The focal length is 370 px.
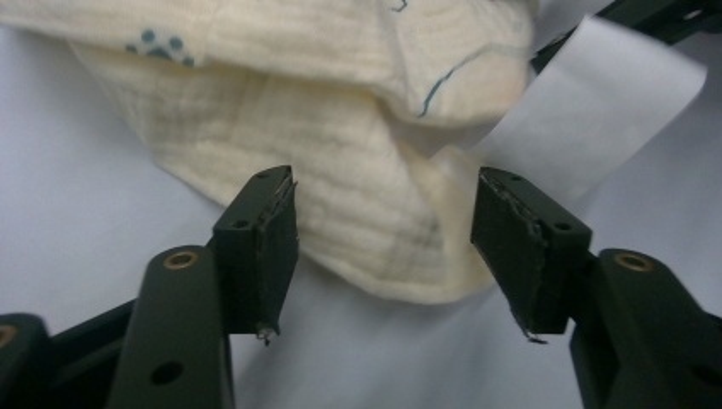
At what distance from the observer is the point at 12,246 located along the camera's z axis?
0.364 feet

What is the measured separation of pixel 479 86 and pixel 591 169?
0.116 feet

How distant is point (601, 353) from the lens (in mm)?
62

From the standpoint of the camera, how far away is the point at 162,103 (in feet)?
0.329

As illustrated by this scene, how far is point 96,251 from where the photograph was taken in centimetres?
11.3

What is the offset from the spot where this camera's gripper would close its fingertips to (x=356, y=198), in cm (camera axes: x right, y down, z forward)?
(-0.6, 0.3, -1.4)

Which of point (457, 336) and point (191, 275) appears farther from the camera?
point (457, 336)

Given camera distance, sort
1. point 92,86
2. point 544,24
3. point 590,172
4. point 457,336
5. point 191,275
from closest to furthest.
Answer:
point 191,275, point 590,172, point 457,336, point 92,86, point 544,24

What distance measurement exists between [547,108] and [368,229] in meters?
0.051

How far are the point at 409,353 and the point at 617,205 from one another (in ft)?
0.307

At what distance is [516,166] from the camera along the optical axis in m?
0.094

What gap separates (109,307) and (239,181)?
0.054 metres

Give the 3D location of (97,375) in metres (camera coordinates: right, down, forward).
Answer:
(-0.044, 0.028, 0.061)

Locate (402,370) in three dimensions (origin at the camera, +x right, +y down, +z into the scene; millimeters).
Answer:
(12, 48, 108)

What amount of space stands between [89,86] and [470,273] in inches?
5.79

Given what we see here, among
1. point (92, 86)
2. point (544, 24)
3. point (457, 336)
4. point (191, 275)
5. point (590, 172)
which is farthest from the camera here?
point (544, 24)

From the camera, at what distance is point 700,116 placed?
15.3 cm

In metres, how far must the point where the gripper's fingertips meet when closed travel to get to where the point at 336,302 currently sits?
0.037

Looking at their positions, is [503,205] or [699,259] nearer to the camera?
[503,205]

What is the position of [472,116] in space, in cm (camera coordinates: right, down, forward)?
(3.0, -2.4, 9.9)

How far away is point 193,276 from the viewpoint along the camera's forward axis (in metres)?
0.066

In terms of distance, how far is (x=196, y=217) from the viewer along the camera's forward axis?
4.62 inches

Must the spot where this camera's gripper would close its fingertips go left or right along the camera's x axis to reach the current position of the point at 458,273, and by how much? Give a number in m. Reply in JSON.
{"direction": "right", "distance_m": 0.022}

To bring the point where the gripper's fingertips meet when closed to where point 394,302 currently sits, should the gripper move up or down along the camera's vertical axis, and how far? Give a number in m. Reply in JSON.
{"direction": "down", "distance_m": 0.035}

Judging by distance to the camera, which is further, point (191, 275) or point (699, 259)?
point (699, 259)

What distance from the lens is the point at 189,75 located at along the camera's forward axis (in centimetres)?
9.7

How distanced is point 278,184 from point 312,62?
30 mm
